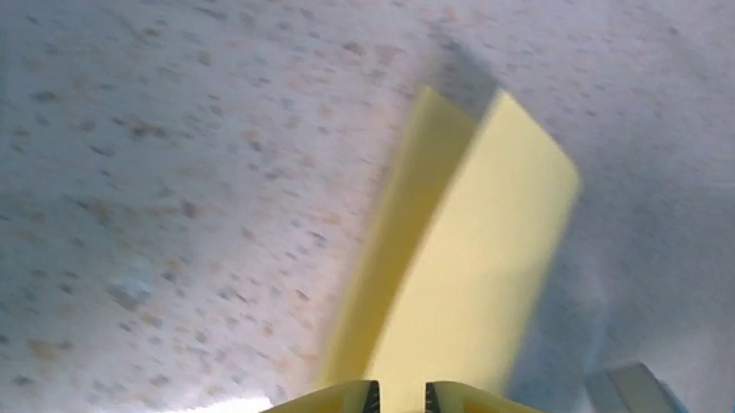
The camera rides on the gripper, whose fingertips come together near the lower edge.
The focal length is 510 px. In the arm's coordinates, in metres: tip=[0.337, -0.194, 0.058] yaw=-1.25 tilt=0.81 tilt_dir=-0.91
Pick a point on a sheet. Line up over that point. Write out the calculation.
Sheet: at (474, 244)
Spot straight below the gripper: (263, 320)
Gap right in the image ≈ 0.071 m
Gap up in the image ≈ 0.007 m
Image right, in the arm's axes = (cos(yaw), sin(yaw)) = (cos(-1.25), sin(-1.25)) = (0.315, -0.949)
Image up, in the arm's axes = (-sin(yaw), cos(yaw)) = (0.949, 0.315)
Move = gap right * image right + gap up * image up = 0.071 * (0.315, -0.949) + 0.007 * (0.949, 0.315) = (0.029, -0.065) m
New position = tip + move = (0.337, -0.194) + (0.029, -0.065) = (0.366, -0.259) m
Length of the move = sqrt(0.029^2 + (-0.065)^2) = 0.071 m
Already lined up (within 0.02 m)? 0.071 >= 0.02, so no
